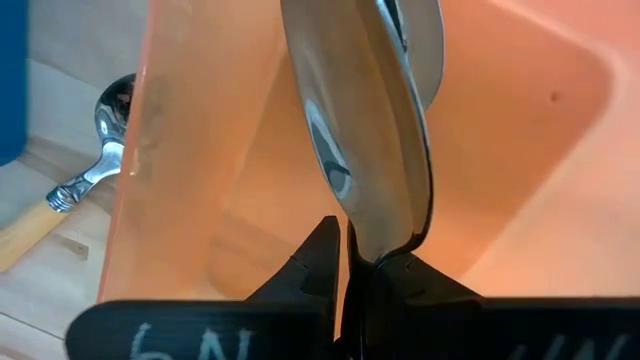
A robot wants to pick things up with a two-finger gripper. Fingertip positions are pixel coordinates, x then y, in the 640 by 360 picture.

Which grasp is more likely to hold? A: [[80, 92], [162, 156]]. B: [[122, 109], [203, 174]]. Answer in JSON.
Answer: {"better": "A", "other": "finger_hits_object"}

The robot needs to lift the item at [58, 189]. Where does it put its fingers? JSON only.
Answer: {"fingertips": [[69, 86], [173, 172]]}

